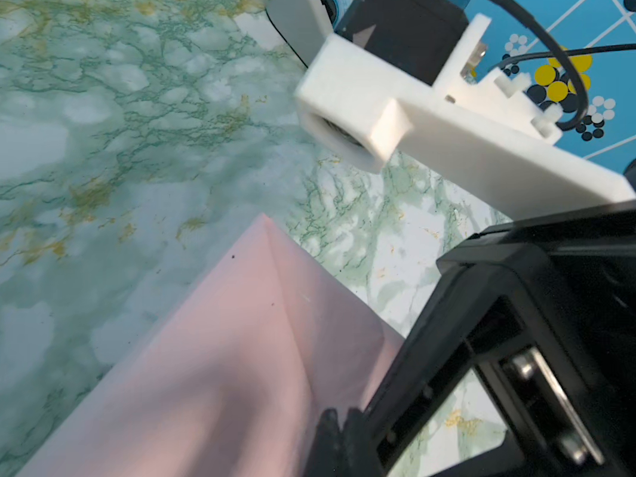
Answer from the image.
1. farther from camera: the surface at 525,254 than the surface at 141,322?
no
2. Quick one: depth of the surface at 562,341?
I'd say 0.090 m.
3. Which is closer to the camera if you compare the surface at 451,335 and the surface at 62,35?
Going with the surface at 451,335.
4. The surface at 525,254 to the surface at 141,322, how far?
0.205 m or so.
